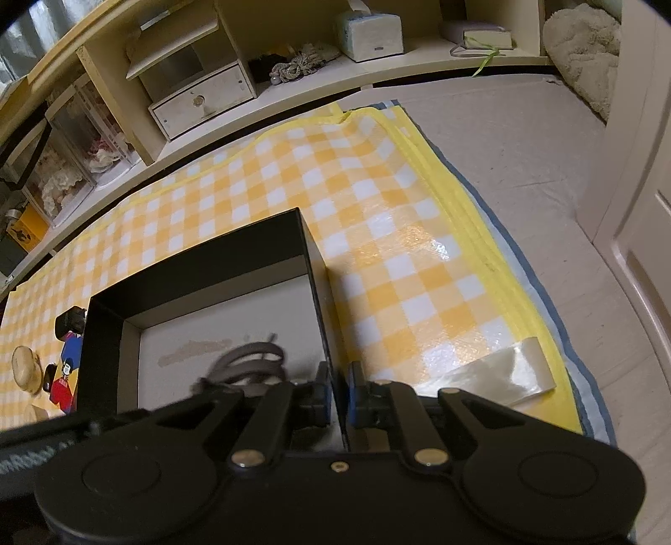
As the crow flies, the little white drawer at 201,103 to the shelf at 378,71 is twenty-eight centimetres.
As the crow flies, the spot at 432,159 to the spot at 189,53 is sixty centimetres.
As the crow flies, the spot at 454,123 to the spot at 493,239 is nineteen centimetres.
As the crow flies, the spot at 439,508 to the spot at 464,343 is fourteen centimetres.
